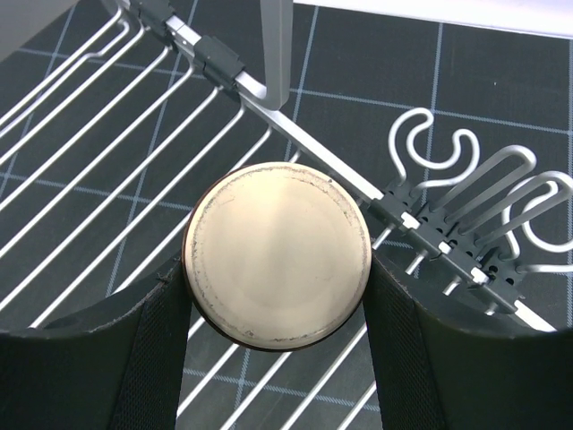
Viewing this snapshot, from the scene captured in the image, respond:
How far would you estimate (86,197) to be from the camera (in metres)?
0.26

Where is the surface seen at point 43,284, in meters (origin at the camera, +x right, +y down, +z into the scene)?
(-0.170, 0.047, 0.242)

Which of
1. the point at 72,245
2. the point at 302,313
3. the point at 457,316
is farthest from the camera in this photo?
the point at 72,245

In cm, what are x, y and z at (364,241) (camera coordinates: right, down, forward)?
(2.7, 0.9, 12.3)

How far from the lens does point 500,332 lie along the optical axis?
6.4cm

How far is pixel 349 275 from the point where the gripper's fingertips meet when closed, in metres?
0.04

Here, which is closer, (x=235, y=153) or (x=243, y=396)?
(x=243, y=396)

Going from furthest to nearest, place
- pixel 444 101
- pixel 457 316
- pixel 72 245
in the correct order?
pixel 444 101 > pixel 72 245 > pixel 457 316

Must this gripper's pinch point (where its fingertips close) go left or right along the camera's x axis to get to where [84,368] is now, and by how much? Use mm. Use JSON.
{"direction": "left", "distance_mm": 34}

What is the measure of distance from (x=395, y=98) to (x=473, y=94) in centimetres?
6.2

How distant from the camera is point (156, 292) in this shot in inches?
3.98

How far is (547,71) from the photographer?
0.28 m

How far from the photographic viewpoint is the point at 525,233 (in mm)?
172

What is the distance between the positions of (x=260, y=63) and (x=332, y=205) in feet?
0.67

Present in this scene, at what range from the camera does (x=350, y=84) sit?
278 mm

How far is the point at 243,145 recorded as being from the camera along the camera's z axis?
266 millimetres

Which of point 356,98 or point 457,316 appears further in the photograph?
point 356,98

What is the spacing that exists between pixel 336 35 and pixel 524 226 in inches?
8.24

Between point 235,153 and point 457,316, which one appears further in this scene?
point 235,153

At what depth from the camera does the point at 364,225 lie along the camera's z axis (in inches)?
4.90

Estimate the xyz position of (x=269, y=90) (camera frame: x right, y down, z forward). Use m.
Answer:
(-0.009, -0.062, 0.171)

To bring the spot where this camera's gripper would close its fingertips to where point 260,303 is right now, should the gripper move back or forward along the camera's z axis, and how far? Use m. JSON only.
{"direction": "back", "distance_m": 0.034}

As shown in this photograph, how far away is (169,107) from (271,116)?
0.12 m

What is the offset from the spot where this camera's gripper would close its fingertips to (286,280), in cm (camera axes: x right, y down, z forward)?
(0.3, 0.3, -3.2)

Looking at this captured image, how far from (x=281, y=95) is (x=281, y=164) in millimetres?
62

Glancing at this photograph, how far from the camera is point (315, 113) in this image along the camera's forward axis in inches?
10.71

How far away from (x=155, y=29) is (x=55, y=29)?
0.500 ft
